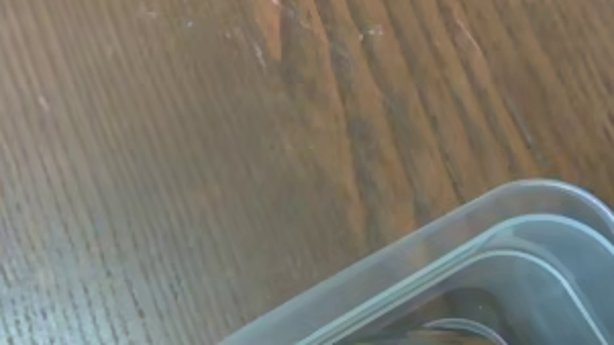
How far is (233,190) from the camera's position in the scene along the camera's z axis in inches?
9.29

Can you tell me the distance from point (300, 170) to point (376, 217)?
0.031 m

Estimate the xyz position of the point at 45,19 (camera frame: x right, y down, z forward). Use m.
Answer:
(-0.093, -0.055, 0.257)

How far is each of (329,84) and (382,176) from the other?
39 mm

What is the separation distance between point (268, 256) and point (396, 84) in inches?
3.01

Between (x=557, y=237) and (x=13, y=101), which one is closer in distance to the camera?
(x=557, y=237)

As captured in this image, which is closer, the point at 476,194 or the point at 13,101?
the point at 476,194

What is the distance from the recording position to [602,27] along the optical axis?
0.788 feet

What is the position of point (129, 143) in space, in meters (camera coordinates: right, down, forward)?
(-0.061, -0.010, 0.243)

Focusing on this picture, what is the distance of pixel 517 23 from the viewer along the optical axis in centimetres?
24.3

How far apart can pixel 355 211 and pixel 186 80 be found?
0.253 feet

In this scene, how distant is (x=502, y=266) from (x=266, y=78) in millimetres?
108

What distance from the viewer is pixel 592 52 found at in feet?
0.782

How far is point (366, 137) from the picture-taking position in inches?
9.32

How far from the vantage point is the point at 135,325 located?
22.7 centimetres

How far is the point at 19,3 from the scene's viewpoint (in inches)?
10.22

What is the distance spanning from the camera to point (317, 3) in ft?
0.823

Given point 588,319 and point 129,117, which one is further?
point 129,117

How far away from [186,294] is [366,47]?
108 mm

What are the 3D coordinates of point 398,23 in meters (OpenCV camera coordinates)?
(0.035, -0.055, 0.247)

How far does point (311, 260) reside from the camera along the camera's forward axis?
0.228 metres
